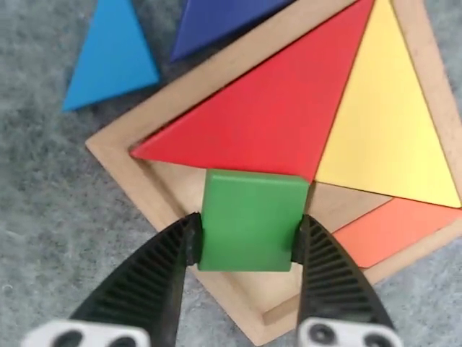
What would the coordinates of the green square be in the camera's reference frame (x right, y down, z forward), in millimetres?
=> (6, 14, 122)
